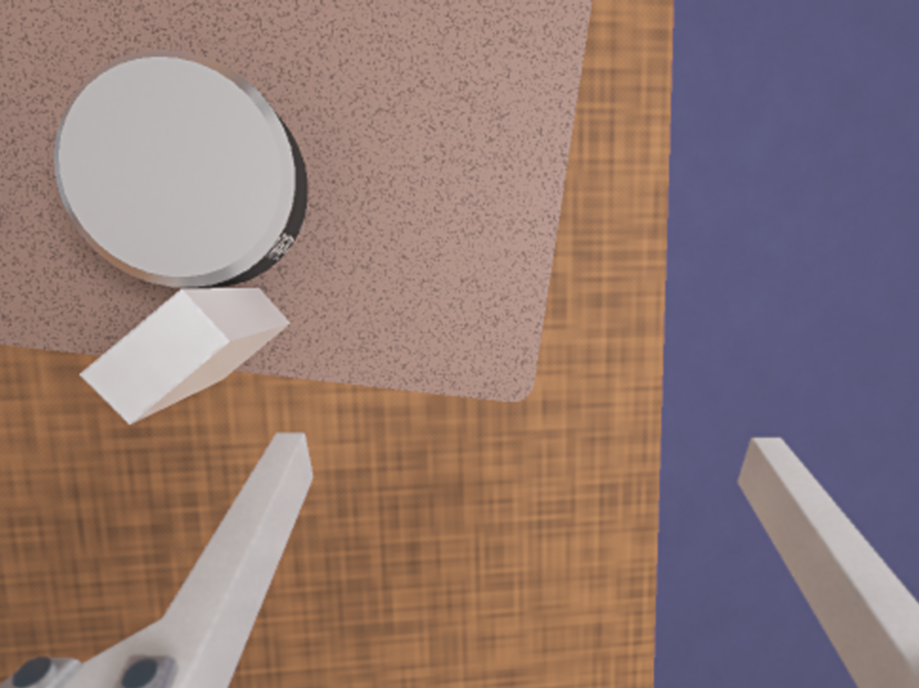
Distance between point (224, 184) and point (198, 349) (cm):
7.3
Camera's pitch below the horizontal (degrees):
83
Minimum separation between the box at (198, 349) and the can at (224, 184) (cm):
0.4
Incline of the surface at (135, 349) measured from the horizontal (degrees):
0
